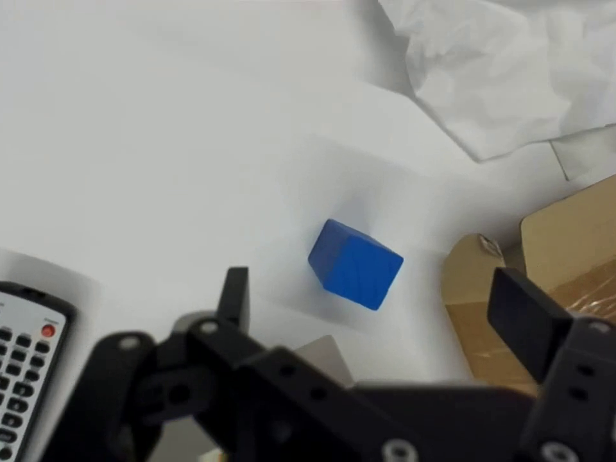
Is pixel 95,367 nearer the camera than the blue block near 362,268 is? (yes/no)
Yes
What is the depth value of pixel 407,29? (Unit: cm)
I'd say 26.0 cm.
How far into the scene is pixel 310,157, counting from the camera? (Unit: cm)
I'd estimate 26.7 cm.
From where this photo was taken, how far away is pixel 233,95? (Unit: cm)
Roughly 25.6 cm.
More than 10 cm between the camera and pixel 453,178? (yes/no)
Yes
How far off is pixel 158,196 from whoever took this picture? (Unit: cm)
25.8 cm from the camera.
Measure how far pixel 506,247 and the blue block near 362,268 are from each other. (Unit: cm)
Around 11.9 cm.
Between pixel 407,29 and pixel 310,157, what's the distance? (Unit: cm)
Best guess: 8.6 cm.
